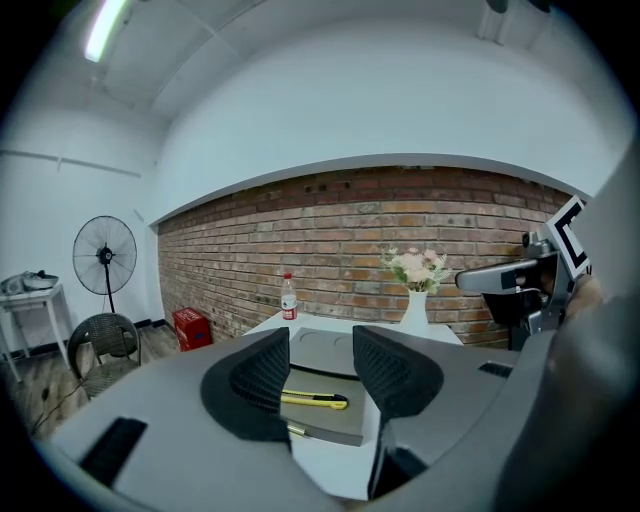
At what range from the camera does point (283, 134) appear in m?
0.57

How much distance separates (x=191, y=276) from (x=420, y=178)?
1711mm

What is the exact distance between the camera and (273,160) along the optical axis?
59.5cm

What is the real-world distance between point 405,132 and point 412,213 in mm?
317

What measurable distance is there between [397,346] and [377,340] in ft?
0.04

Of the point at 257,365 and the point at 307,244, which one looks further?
the point at 307,244

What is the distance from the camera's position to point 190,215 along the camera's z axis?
106.0cm

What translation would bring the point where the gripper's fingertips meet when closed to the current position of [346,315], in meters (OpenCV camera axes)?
(0.106, 0.218, 0.544)

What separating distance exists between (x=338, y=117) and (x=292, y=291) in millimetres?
748

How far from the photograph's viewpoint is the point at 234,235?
0.86m

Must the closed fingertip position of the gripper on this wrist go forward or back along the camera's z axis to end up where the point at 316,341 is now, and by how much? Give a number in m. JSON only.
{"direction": "forward", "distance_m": 0.305}

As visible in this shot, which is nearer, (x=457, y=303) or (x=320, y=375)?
(x=320, y=375)

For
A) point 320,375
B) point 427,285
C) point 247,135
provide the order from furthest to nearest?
point 247,135 > point 427,285 > point 320,375

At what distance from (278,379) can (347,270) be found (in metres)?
0.59

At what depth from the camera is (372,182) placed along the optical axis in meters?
0.60

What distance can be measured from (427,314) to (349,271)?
1.279 ft

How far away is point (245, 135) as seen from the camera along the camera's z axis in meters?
0.65

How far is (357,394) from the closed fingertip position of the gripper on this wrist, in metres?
0.30

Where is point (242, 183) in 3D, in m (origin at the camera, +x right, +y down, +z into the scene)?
(-0.408, -0.376, 0.686)

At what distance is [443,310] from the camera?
517 mm

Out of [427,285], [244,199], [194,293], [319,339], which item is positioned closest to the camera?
[427,285]

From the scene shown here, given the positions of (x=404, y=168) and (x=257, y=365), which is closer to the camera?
(x=257, y=365)

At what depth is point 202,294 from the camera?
1.01m

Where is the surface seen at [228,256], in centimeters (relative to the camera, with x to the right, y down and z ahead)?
(-60.0, 0.3, 88.6)

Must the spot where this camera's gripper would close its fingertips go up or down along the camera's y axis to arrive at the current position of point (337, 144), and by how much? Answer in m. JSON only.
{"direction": "up", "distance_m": 0.483}

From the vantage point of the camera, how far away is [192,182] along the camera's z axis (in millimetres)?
829

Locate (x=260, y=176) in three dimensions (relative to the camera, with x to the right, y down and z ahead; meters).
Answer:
(-0.285, -0.374, 0.632)
